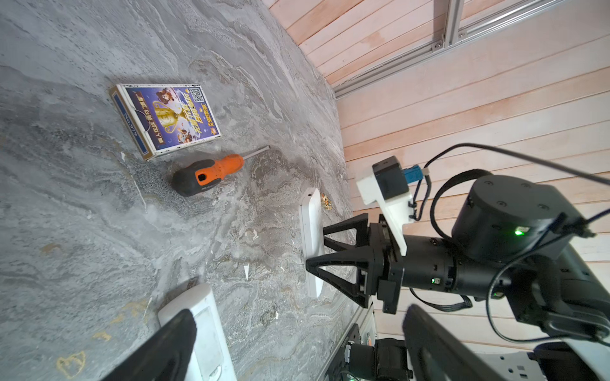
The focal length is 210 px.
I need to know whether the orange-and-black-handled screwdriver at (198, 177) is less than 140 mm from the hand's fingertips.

No

